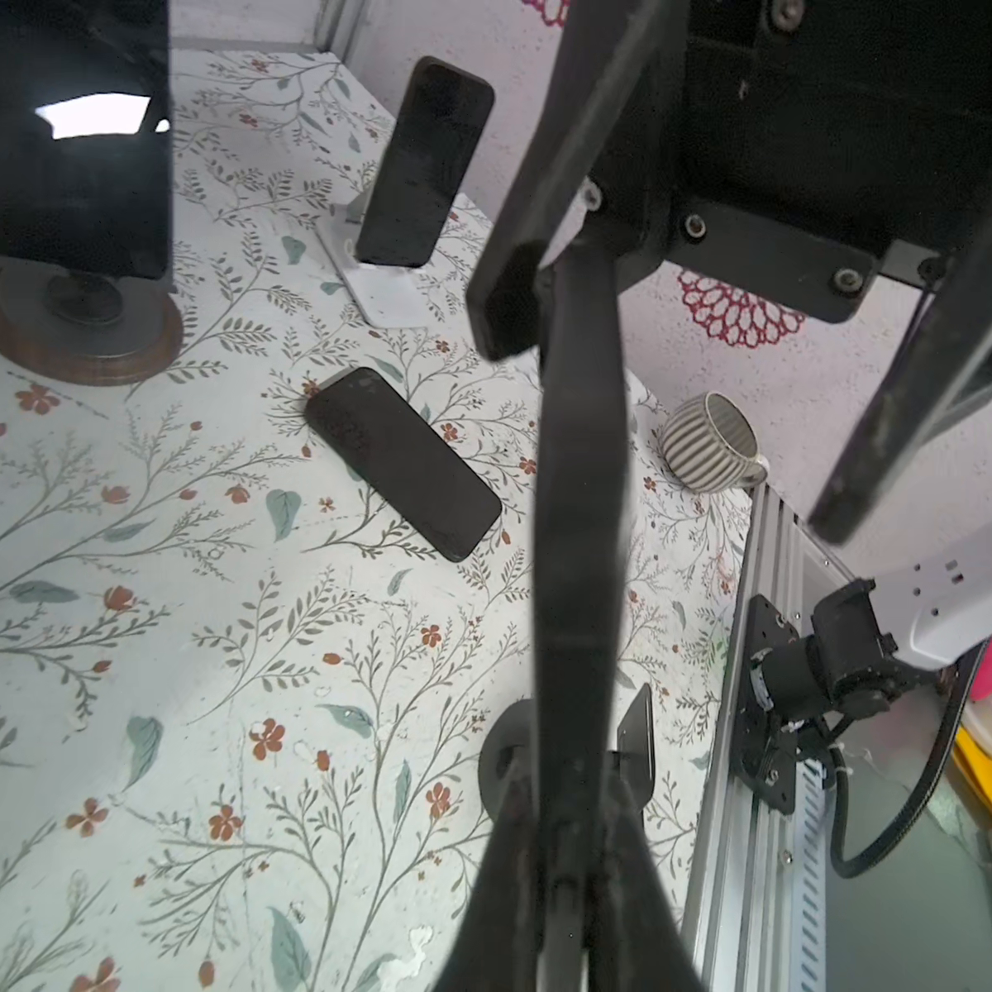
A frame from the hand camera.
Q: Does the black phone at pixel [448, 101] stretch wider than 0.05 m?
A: yes
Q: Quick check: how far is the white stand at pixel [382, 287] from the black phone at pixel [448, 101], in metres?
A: It's about 0.147 m.
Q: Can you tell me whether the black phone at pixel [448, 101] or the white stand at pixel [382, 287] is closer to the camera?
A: The black phone is the nearer one.
